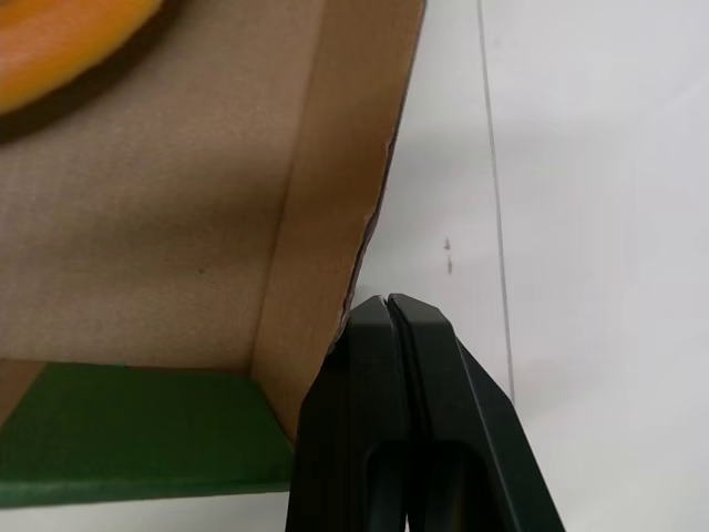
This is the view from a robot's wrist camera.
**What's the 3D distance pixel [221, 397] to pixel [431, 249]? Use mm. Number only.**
80

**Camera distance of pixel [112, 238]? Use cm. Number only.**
9.9

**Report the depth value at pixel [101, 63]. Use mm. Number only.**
92

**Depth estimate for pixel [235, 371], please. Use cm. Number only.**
11.2

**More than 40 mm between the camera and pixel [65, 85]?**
Yes.

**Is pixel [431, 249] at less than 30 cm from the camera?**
Yes.

